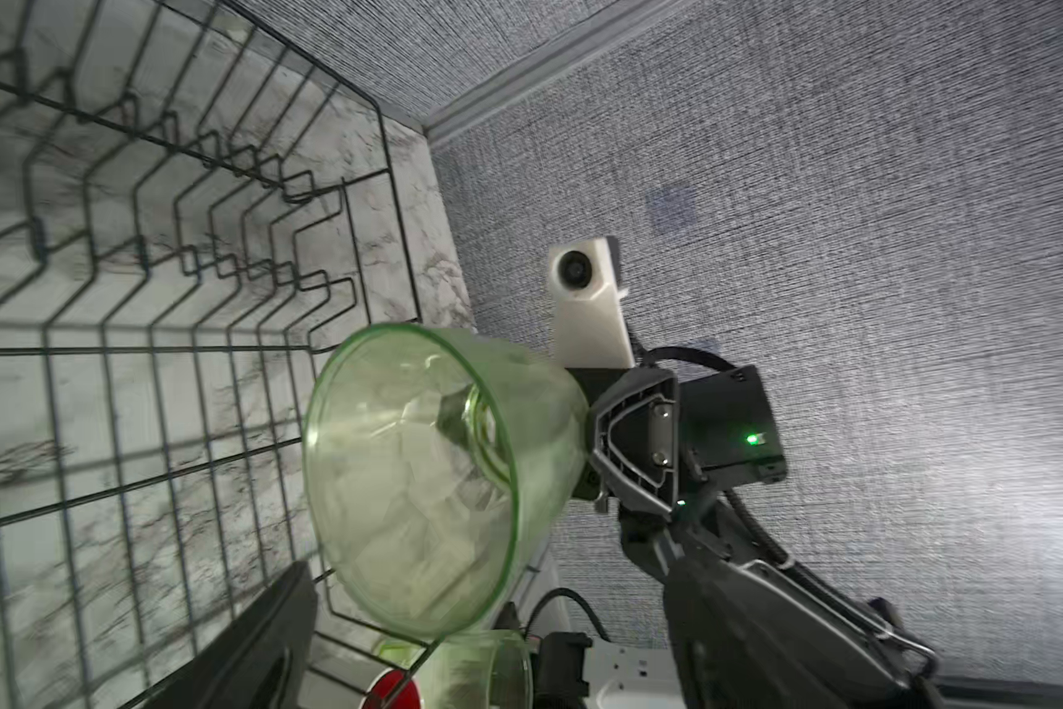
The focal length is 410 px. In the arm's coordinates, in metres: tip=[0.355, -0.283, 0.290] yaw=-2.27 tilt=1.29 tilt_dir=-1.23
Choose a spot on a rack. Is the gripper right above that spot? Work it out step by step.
Rack: pixel (138, 246)
Going straight down, the gripper lands at: (12, 599)
Error right in the picture ≈ -0.019 m, after correcting for the viewing angle (in raw pixels, the point is right of the landing spot)
Error up in the picture ≈ 0.205 m
Picture right, in the arm's axes = (cos(yaw), sin(yaw)) = (cos(-2.27), sin(-2.27)) = (-0.644, -0.765)
Picture up, in the arm's axes = (-sin(yaw), cos(yaw)) = (0.765, -0.644)
Move = error right × picture right + error up × picture up = -0.019 × (-0.644, -0.765) + 0.205 × (0.765, -0.644) = (0.169, -0.117) m
Goal = tip + move = (0.355, -0.283) + (0.169, -0.117) = (0.524, -0.400) m
Length of the move = √(0.169² + (-0.117)²) = 0.206 m
Lined up (within 0.02 m)? 0.206 ≥ 0.02, so no
